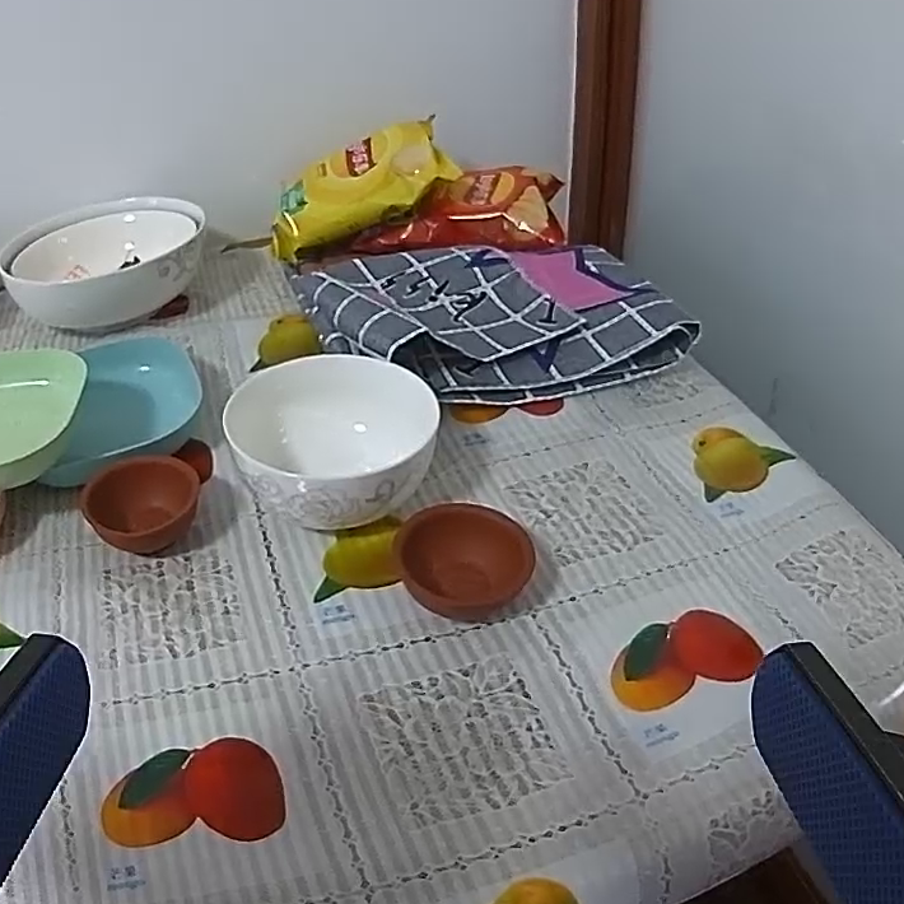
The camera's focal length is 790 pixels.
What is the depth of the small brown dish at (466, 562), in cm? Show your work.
True size: about 7.1 cm
Edges: (396, 560), (535, 560)
Apparent size = 535 - 396 = 139 px
Distance = focal length * true size / apparent size = 790 * 7.1 / 139 = 40.4 cm
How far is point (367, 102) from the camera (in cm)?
76.4
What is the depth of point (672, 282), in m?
0.81
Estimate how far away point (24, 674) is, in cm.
9.1
